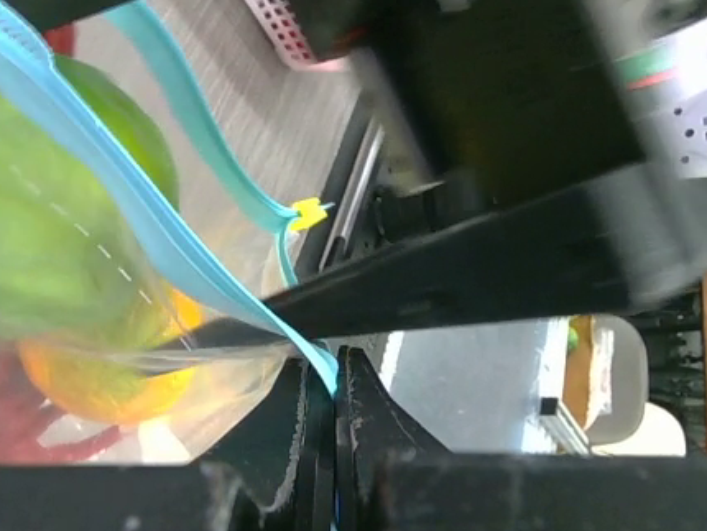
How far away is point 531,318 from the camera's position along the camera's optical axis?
116 mm

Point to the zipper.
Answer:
(147, 204)

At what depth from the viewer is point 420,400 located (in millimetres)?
685

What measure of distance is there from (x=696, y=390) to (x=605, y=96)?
3.501 meters

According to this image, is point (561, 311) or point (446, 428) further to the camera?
point (446, 428)

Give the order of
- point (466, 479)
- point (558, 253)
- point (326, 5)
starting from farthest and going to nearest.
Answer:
point (326, 5) → point (558, 253) → point (466, 479)

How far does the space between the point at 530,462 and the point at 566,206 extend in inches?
3.01

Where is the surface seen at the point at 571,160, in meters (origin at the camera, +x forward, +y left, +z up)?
(0.116, -0.039, 0.019)

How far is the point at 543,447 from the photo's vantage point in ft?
3.136

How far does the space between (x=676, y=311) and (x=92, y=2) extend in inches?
153.97

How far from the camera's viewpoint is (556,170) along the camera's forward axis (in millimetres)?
120

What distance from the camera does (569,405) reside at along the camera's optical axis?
4.664ft

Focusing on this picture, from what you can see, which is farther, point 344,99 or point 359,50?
point 344,99

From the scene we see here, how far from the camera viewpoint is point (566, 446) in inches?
39.64

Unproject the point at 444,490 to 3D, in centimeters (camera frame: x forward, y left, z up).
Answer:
(3.3, -0.5, -1.2)

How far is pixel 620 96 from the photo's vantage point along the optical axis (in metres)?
0.102

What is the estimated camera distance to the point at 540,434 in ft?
3.117

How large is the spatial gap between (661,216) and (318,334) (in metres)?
0.071
